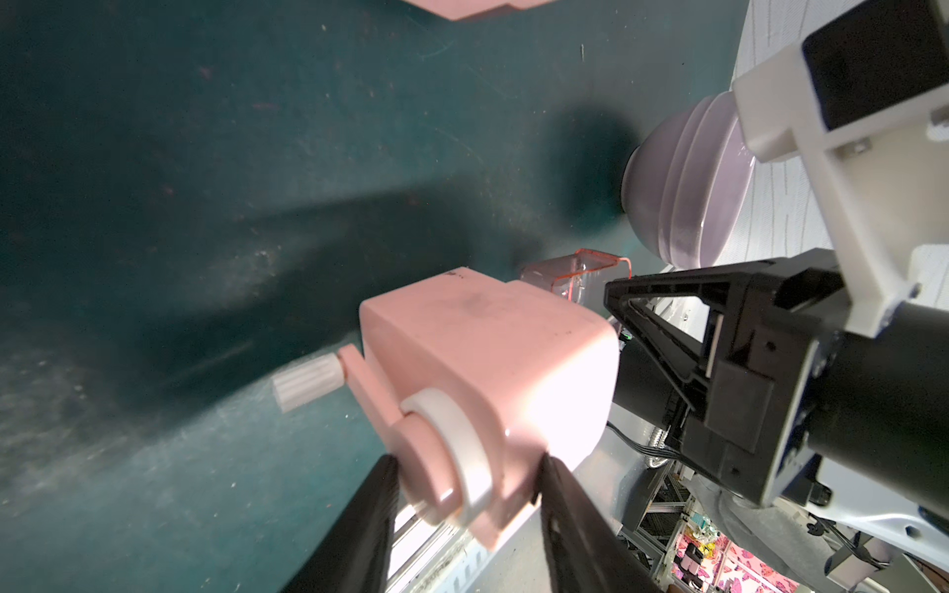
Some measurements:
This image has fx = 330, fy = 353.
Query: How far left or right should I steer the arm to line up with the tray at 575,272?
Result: right by 5.9 centimeters
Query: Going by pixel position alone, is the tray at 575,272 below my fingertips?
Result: no
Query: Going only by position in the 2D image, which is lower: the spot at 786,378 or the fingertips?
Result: the fingertips
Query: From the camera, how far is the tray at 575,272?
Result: 18.4 centimeters
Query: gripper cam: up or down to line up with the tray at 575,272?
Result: up
